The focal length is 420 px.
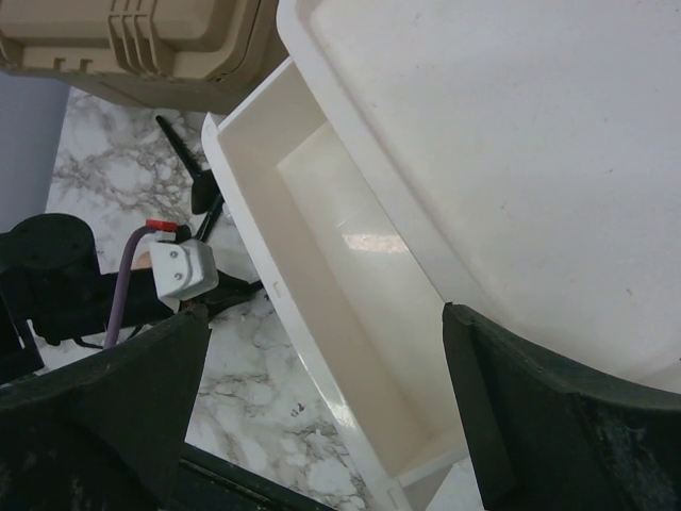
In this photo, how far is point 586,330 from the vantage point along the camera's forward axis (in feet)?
0.53

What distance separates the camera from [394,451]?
0.22 m

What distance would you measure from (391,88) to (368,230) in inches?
4.13

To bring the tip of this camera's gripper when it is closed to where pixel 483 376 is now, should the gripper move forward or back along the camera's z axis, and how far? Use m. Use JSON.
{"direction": "back", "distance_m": 0.041}

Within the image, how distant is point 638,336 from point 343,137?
152 mm

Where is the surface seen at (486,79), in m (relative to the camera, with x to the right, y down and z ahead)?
(0.065, -0.081, 0.188)

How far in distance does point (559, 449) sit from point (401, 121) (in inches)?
6.57

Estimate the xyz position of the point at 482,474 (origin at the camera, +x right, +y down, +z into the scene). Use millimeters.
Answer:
(37, 58, 110)

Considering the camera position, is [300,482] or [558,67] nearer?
[558,67]

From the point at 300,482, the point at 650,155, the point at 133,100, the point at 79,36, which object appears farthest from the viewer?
the point at 133,100

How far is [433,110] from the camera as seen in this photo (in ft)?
0.65

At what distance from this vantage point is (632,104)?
162 mm

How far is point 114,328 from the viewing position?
1.136 feet

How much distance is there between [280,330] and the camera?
503mm

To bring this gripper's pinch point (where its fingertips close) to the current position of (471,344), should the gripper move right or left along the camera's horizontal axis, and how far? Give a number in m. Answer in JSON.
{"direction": "right", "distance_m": 0.042}

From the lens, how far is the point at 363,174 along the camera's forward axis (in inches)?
7.90

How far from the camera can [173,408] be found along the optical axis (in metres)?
0.12

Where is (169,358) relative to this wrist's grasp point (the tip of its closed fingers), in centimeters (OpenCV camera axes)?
(-4.2, 0.8, -3.4)

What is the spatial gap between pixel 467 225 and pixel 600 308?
0.06 meters

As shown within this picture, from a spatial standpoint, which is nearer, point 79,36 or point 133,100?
point 79,36

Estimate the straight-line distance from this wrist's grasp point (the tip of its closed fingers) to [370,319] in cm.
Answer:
13.6

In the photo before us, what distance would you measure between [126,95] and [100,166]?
0.529 feet

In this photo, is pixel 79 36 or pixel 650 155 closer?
pixel 650 155

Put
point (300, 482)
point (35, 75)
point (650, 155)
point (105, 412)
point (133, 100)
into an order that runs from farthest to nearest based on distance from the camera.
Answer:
point (133, 100) > point (35, 75) > point (300, 482) > point (650, 155) > point (105, 412)

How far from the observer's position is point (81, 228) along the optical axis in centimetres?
34.8

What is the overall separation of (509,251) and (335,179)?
0.16m

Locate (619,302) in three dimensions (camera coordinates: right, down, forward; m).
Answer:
(0.105, 0.017, 0.157)
